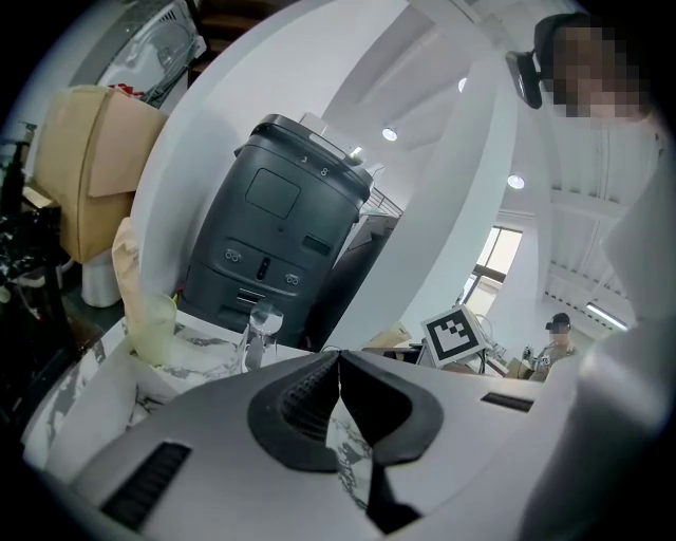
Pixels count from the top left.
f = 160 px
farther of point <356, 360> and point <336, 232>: point <336, 232>
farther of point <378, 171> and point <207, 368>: point <378, 171>
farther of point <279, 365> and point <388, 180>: point <388, 180>
